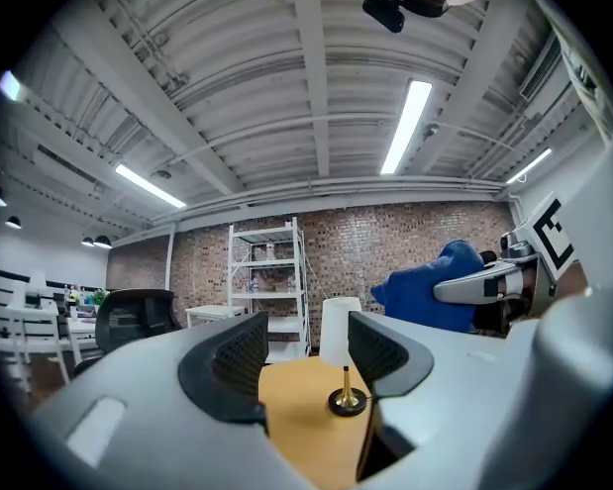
camera distance difference the surface at (190,221) vs the surface at (242,304): 0.49 metres
the surface at (216,155) camera distance: 1.80 metres
viewer distance to the surface at (300,165): 2.25 metres
point-to-point distance the surface at (376,177)–the surface at (216,155): 2.47 metres
the surface at (190,221) → the surface at (424,147) length: 4.69 metres
depth to the surface at (376,177): 2.11 metres
the surface at (341,290) range from camera: 2.30 metres
camera range to the surface at (424,147): 1.63 metres
